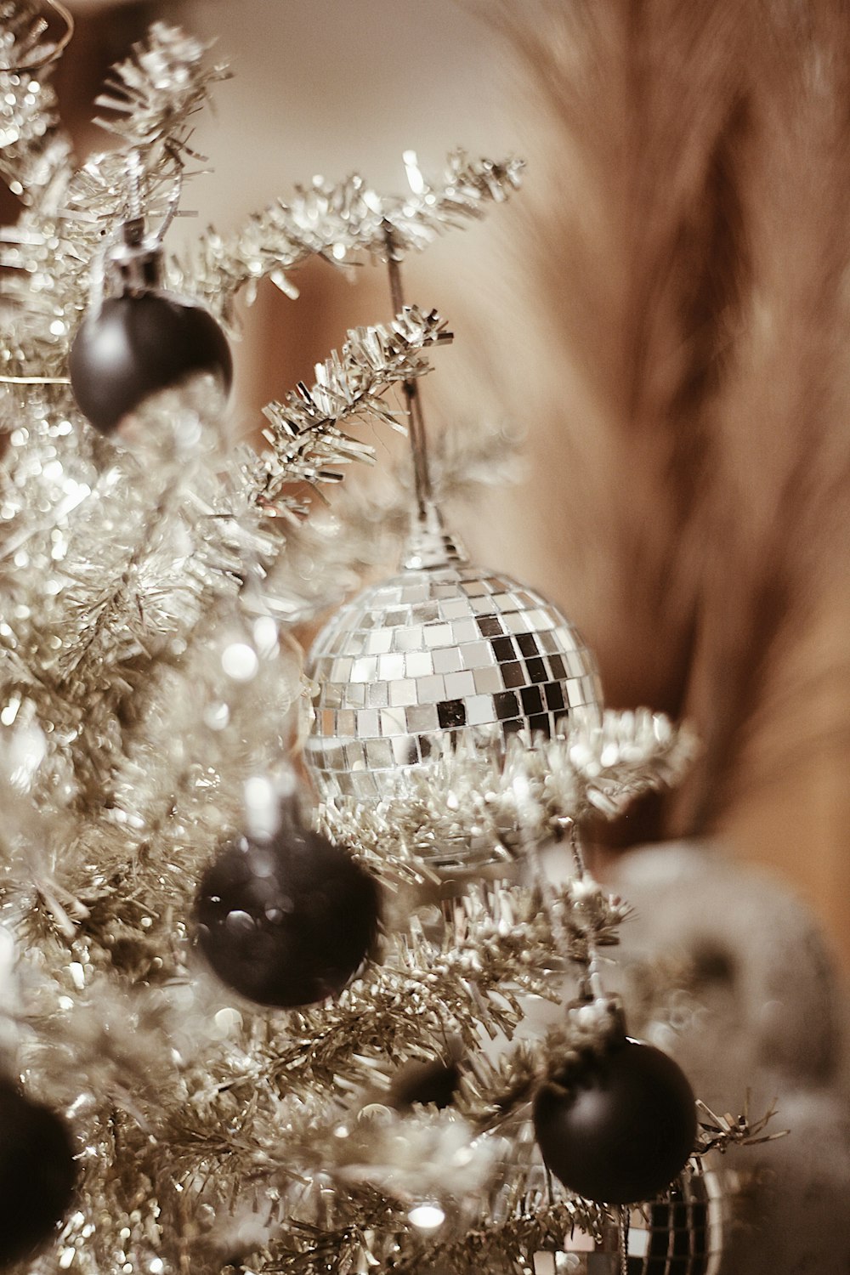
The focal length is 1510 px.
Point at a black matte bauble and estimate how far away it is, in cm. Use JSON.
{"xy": [286, 917], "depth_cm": 26.5}
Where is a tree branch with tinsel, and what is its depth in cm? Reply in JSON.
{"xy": [342, 227], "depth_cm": 32.2}
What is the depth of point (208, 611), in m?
0.344
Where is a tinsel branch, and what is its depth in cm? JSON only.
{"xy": [512, 788], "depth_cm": 30.2}
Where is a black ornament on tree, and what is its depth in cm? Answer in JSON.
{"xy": [140, 338], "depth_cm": 28.7}
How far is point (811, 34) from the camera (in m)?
0.510
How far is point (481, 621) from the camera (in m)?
0.356
